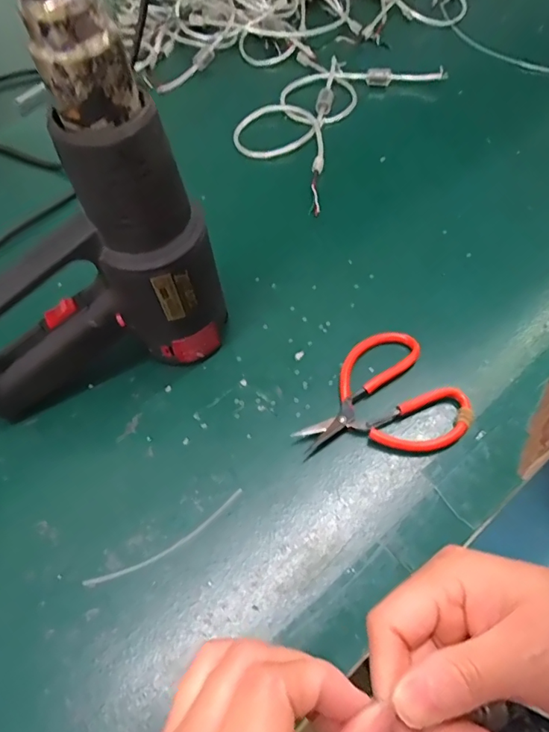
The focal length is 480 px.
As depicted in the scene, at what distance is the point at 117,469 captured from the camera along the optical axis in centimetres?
32.5

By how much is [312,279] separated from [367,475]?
17.2 cm

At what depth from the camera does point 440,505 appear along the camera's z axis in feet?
0.989

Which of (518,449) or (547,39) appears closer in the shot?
(518,449)

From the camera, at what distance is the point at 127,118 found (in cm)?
22.5

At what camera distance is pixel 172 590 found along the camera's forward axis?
28.5 centimetres

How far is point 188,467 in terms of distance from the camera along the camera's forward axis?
0.324 m

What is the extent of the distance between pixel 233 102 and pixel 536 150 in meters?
0.325

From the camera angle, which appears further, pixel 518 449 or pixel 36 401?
pixel 36 401

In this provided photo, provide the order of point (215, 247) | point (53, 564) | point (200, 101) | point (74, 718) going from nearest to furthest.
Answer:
point (74, 718)
point (53, 564)
point (215, 247)
point (200, 101)

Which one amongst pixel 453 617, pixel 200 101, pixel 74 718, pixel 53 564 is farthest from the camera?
pixel 200 101

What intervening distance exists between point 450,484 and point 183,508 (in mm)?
173

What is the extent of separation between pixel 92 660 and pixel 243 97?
0.551 metres

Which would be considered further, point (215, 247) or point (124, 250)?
point (215, 247)

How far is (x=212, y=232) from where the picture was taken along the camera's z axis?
44.0cm

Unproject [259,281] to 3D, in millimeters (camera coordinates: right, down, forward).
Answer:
(-12, -72, 408)

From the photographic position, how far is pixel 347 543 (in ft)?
0.960

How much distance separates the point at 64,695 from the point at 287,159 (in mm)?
463

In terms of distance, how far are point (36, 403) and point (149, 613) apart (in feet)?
0.557

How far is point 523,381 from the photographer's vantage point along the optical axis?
1.124 feet

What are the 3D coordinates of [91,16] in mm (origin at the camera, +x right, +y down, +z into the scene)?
(-74, -141, 193)

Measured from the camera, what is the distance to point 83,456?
0.331 metres

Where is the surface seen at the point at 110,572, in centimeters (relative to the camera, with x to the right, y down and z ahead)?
(-10.0, 12.6, 29.2)
